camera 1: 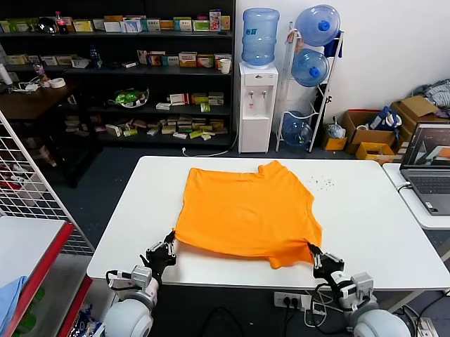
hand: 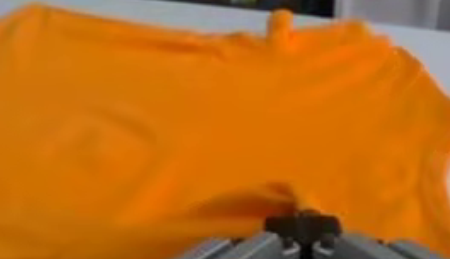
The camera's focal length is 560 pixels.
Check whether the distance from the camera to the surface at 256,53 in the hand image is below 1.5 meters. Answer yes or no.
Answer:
yes
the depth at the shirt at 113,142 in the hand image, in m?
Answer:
0.447 meters
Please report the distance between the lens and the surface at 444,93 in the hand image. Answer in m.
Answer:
0.490 meters
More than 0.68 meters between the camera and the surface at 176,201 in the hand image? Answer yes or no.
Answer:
no
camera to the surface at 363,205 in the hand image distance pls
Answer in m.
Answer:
0.367 meters
